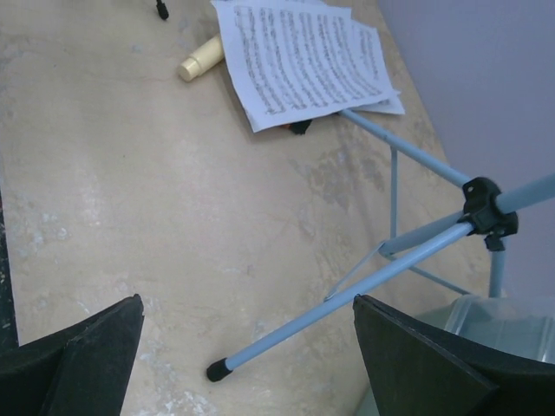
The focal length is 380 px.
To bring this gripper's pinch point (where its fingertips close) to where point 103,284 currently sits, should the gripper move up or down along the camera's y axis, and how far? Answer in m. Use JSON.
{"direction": "down", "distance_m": 0.046}

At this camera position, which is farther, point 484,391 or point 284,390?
point 284,390

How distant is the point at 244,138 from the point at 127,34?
22.1 cm

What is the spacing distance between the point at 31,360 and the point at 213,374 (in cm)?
35.7

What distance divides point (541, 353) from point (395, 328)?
13.27 inches

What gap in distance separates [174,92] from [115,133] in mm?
107

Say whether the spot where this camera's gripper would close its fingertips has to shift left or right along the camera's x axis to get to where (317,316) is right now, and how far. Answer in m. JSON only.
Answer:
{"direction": "right", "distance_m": 0.051}

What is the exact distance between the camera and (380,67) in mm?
732

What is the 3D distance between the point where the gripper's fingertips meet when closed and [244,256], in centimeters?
33.5

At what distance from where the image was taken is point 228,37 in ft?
1.777

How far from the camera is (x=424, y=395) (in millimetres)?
89

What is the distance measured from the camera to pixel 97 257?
402mm

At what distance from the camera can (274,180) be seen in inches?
21.19

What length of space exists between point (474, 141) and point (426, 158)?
30.2cm

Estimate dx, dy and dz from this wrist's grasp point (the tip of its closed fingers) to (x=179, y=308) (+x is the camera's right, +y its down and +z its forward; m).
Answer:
(-0.100, 0.077, 0.277)

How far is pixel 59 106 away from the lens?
17.43 inches

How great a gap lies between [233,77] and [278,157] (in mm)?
132

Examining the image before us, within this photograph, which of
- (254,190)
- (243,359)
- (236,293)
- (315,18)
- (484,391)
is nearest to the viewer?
(484,391)

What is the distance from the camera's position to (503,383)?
0.205 feet

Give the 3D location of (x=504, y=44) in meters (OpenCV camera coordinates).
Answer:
(0.358, -0.260, 0.619)

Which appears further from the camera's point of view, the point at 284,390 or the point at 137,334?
the point at 284,390

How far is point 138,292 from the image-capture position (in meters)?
0.408

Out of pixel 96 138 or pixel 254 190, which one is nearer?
pixel 96 138

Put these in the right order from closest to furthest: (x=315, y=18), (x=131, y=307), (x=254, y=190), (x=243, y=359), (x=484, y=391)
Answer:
(x=484, y=391)
(x=131, y=307)
(x=243, y=359)
(x=254, y=190)
(x=315, y=18)

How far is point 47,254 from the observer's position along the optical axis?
1.253ft

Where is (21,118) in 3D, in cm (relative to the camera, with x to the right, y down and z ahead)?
(-30.0, -10.5, 41.9)

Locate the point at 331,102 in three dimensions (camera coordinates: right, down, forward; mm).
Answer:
(85, -168, 609)
